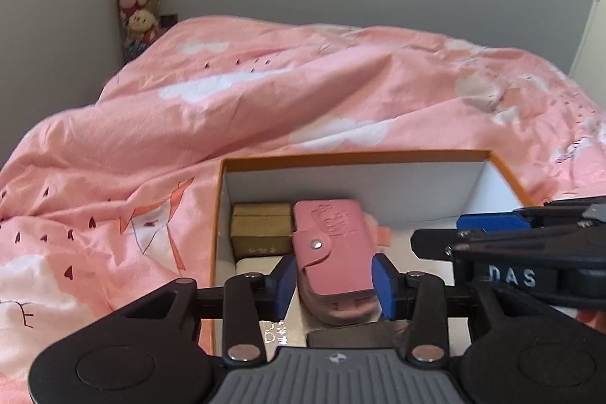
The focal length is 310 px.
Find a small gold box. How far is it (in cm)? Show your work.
Position in the image: (260, 227)
Endpoints: (260, 203), (261, 256)
Size in the image = sqrt((261 - 260)**2 + (256 - 203)**2) = 53 px
Real size ~ 5.2 cm
Depth = focal length * real size / size in the image = 310 * 5.2 / 53 = 30.4 cm
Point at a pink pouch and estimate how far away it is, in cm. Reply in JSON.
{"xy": [334, 247], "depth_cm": 28.7}
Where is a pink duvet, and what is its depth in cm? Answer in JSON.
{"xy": [108, 191], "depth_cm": 31.9}
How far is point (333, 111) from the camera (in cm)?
47.4
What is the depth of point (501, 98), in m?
0.65
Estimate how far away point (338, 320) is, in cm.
26.8
